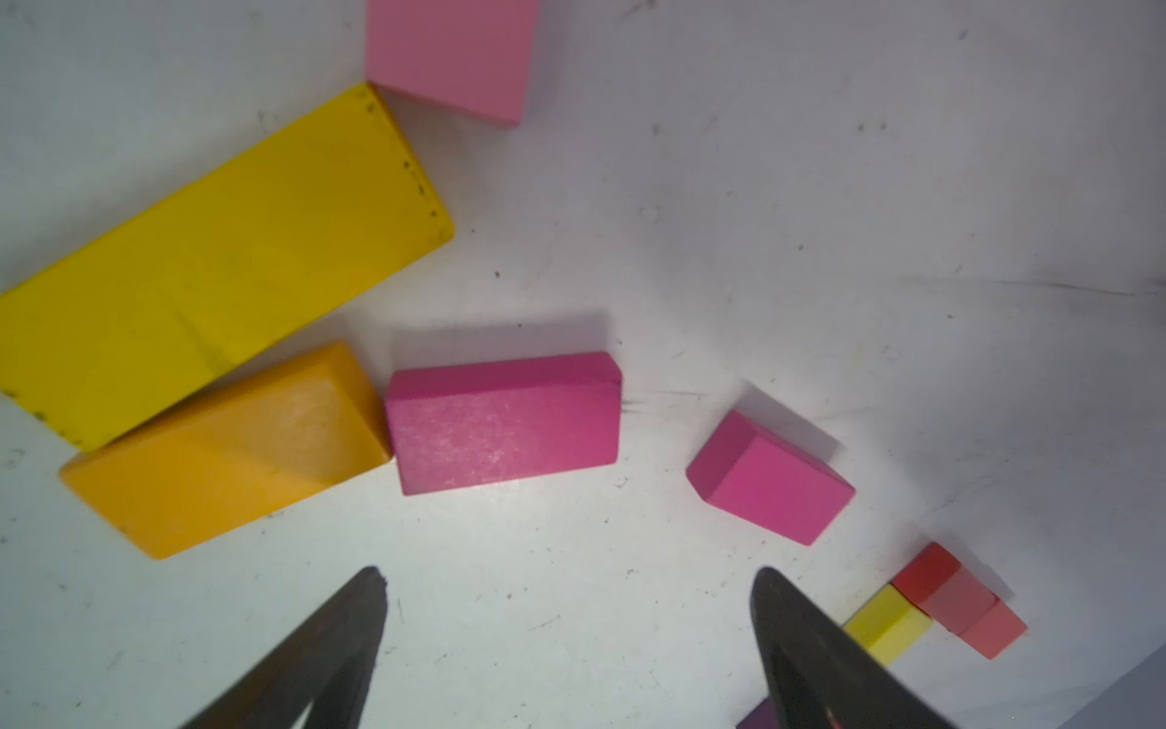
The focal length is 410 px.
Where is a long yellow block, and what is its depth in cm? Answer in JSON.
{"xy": [888, 624], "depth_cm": 20.7}
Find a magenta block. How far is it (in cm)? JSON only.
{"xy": [447, 51], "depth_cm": 7.4}
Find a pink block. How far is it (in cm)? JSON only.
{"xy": [495, 421], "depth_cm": 10.4}
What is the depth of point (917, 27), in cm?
10.5
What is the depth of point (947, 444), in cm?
17.9
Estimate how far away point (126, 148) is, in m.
0.079
